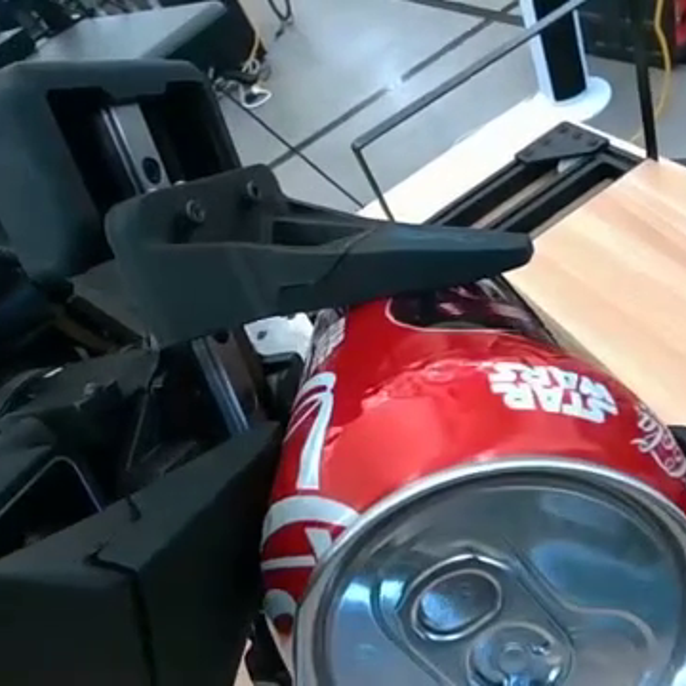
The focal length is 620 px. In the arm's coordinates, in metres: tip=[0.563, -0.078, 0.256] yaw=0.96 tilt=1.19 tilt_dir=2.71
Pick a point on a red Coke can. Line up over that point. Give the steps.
Red Coke can: pixel (488, 555)
Spot straight below the gripper: below the image
Offset right in the image ≈ 0.007 m
Offset up in the image ≈ -0.032 m (as if seen from straight overhead; perspective puts the point's pixel above the landing spot)
Image right, in the arm's axes = (cos(yaw), sin(yaw)) = (cos(0.96), sin(0.96)) = (0.574, 0.819)
Image up, in the arm's axes = (-sin(yaw), cos(yaw)) = (-0.819, 0.574)
Move = offset right * image right + offset up * image up = 0.007 * (0.574, 0.819) + (-0.032) * (-0.819, 0.574) = (0.030, -0.013) m
Goal = tip + move = (0.563, -0.078) + (0.030, -0.013) = (0.593, -0.091) m
Distance to move = sqrt(0.030^2 + (-0.013)^2) = 0.033 m
Already lined up (within 0.02 m)? 0.033 >= 0.02, so no
